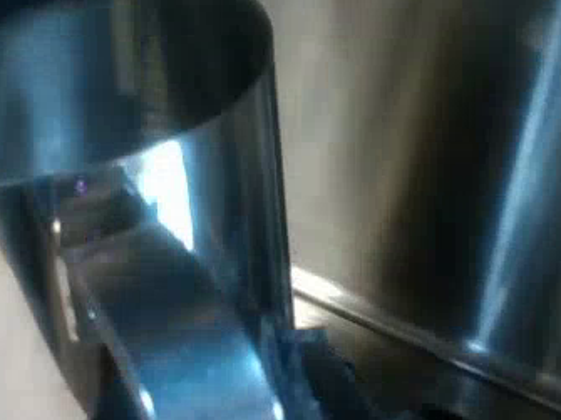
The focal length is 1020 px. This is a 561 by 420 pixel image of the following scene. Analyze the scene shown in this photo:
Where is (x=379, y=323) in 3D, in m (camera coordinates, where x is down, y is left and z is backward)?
(0.026, -0.022, -0.236)

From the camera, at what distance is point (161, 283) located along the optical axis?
0.109 meters

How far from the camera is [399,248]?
23.3cm

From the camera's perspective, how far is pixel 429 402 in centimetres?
21.7

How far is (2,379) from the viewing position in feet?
0.440

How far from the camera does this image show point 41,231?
0.414 ft

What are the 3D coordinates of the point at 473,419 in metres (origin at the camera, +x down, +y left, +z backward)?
(0.043, -0.039, -0.213)

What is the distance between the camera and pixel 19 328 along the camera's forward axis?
0.131 meters

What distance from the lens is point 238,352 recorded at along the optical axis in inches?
4.02

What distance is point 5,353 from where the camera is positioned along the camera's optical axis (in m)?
0.132

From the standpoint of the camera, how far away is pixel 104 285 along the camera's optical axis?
0.108 metres
